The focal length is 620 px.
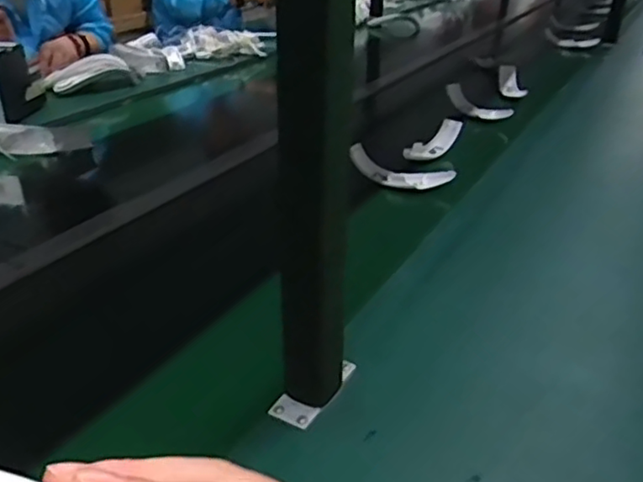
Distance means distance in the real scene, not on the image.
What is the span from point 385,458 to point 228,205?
0.260 metres

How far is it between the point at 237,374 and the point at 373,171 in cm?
58.2

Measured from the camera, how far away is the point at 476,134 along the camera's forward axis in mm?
1451

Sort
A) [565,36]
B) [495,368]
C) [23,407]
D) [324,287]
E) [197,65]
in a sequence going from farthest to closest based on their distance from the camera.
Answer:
1. [565,36]
2. [197,65]
3. [495,368]
4. [23,407]
5. [324,287]

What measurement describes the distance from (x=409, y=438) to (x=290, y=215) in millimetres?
230

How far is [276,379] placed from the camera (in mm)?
584

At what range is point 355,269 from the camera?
1.122 metres

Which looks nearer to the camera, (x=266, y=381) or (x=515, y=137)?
(x=266, y=381)

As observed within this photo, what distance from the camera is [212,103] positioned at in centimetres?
227.9

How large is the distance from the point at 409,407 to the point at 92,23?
1608 mm

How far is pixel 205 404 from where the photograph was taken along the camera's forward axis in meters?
0.593

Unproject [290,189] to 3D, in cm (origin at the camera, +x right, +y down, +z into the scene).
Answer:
(-2.4, -4.0, 49.0)

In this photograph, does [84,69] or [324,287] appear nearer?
[324,287]

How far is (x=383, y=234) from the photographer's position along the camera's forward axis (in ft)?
3.610

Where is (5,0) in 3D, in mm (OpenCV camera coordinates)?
(-778, -592, 1539)

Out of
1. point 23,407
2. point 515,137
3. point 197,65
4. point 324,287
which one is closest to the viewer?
point 324,287

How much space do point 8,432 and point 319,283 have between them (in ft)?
1.052

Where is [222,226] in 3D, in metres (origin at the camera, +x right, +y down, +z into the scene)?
(-0.087, -0.013, 0.550)

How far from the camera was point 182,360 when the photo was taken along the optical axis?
23.51 inches

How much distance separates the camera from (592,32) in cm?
206.4

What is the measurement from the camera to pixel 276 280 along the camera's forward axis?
551 millimetres

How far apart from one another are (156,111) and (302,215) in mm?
1961

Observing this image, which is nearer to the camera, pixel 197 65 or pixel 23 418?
pixel 23 418
